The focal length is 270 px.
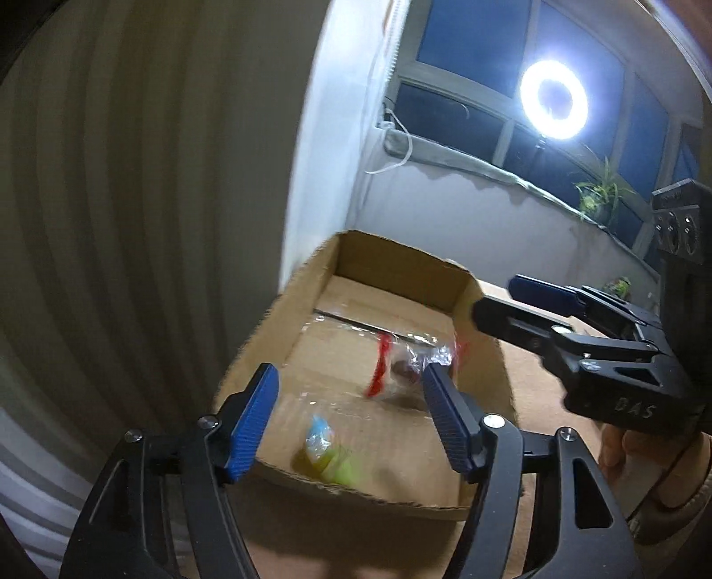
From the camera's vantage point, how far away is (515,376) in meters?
0.26

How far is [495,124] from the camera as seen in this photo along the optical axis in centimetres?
117.3

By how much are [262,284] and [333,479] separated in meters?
0.14

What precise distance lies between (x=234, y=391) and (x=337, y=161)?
0.32 m

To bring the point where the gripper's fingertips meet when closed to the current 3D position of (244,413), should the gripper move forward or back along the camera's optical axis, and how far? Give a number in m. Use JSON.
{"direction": "back", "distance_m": 0.050}

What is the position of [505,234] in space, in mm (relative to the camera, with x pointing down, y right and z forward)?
(-204, 506, 773)

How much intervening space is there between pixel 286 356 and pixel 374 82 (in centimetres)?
55.9

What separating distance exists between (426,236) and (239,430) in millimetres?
824

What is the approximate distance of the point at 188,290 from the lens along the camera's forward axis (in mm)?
204

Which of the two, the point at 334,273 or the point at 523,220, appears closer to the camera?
the point at 334,273

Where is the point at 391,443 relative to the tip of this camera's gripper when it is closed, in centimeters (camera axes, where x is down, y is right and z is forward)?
(7.0, 3.0, 4.3)

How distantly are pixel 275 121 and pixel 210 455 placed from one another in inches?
5.97

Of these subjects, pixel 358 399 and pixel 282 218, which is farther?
pixel 358 399

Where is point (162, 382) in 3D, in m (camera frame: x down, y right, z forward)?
(0.100, -0.220, 0.252)

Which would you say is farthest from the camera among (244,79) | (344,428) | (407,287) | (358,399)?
(407,287)

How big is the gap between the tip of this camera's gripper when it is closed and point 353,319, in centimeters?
14.5

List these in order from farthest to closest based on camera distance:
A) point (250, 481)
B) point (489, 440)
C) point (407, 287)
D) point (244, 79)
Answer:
1. point (407, 287)
2. point (250, 481)
3. point (244, 79)
4. point (489, 440)

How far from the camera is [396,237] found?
83.1 cm

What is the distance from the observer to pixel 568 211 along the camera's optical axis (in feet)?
2.25

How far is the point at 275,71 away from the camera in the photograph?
0.10 m

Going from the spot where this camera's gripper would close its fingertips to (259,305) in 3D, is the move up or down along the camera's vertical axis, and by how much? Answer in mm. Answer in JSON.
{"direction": "up", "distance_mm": 28}

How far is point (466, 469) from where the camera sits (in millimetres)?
60

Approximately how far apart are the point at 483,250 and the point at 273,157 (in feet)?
2.74

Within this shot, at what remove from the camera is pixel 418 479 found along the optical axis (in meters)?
0.15

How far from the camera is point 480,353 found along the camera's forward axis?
0.22m

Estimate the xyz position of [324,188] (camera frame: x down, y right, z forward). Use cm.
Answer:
(-12.5, -3.1, 29.8)

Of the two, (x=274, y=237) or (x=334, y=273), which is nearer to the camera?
(x=274, y=237)
